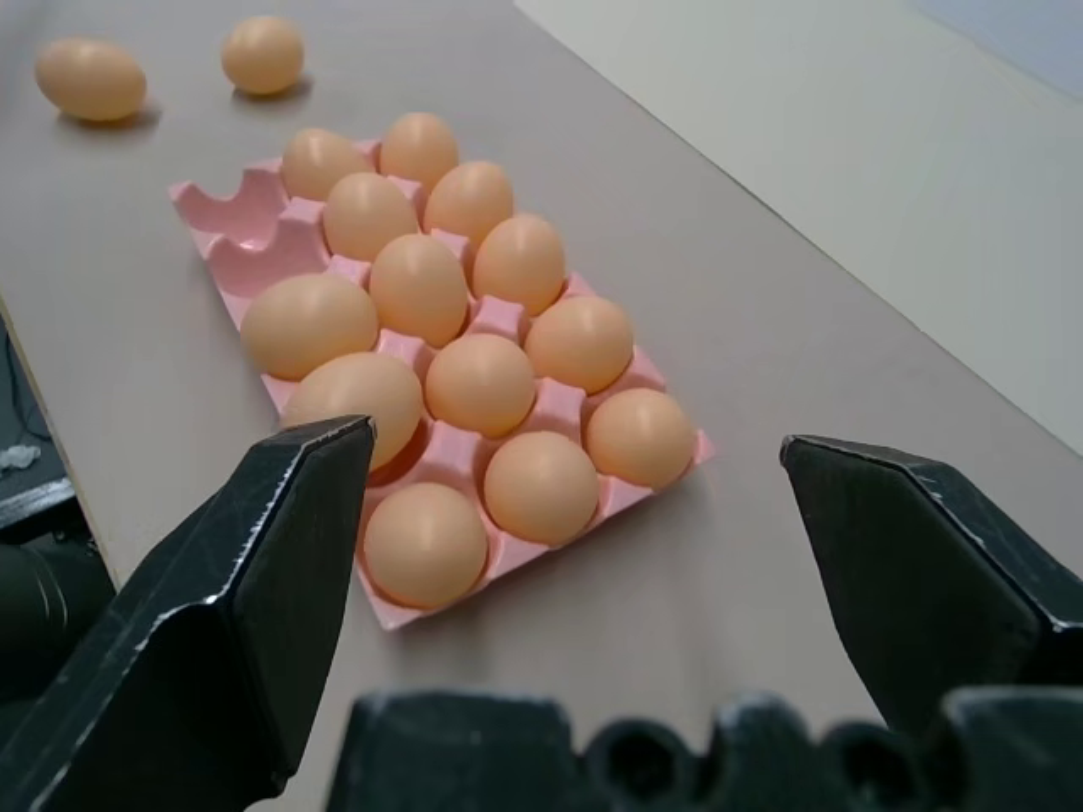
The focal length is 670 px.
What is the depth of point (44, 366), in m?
0.266
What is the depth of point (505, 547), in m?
0.212
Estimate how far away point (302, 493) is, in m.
0.070
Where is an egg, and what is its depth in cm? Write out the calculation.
Location: (95, 83)
Endpoints: (91, 39), (91, 120)
Apparent size = 120 - 39 = 81 px
True size ≈ 4.0 cm
Distance from the camera = focal length × true size / apparent size = 670 × 4.0 / 81 = 33.1 cm
